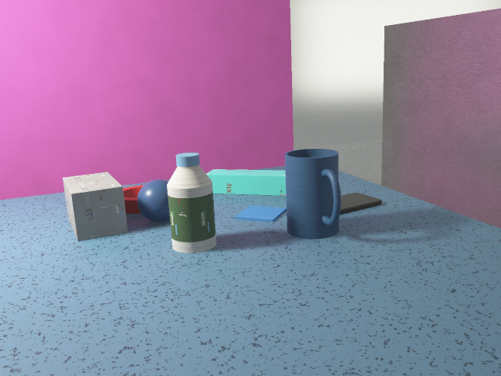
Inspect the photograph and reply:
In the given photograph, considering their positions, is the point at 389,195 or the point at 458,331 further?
the point at 389,195

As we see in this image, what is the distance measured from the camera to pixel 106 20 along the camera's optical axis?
109.5cm

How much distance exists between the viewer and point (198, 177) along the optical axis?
62.5 cm

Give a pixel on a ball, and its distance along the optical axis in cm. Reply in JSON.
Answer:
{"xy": [154, 200], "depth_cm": 73.8}

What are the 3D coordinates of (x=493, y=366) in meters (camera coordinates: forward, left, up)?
(0.377, -0.187, -0.137)

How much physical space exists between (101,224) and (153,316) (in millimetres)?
272

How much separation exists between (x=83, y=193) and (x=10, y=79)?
1.708 ft

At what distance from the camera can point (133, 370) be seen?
1.292 feet

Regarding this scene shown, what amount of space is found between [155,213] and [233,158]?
546 millimetres

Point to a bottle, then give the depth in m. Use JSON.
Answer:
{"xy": [191, 206], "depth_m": 0.622}

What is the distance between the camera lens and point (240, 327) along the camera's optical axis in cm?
45.1

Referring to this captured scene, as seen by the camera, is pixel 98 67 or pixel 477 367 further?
pixel 98 67

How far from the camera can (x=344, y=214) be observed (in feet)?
2.521

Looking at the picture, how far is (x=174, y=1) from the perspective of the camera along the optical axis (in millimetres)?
1135

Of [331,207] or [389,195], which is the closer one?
[331,207]

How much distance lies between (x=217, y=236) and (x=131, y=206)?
19.9 centimetres

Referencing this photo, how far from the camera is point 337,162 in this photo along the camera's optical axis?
65.9 cm

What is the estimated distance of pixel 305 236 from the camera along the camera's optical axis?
26.31 inches

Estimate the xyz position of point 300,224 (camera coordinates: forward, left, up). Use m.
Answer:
(0.668, -0.068, -0.050)
